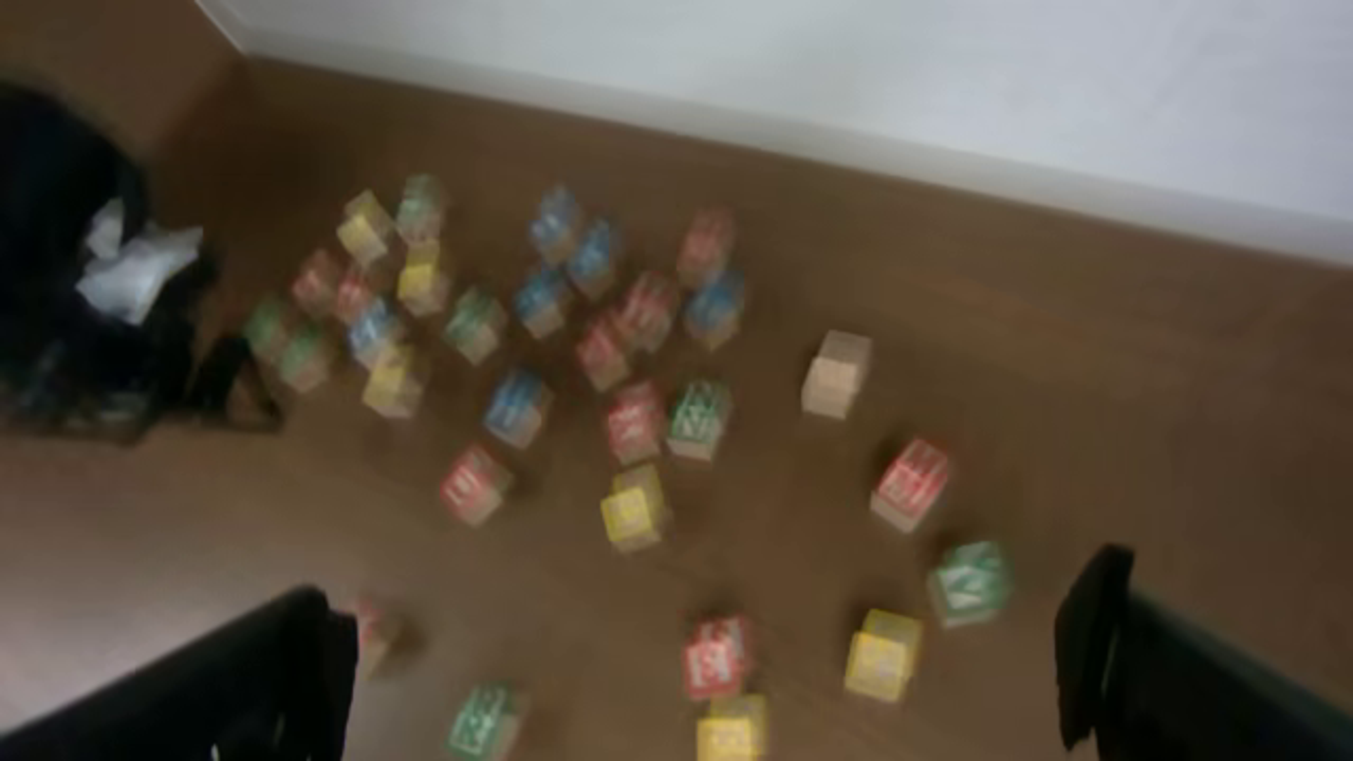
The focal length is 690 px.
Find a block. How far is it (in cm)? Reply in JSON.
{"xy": [476, 485], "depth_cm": 50.0}
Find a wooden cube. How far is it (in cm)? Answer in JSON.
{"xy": [884, 645], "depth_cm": 39.0}
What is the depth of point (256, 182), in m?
0.79
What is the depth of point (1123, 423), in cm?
44.8
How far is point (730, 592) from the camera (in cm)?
45.3
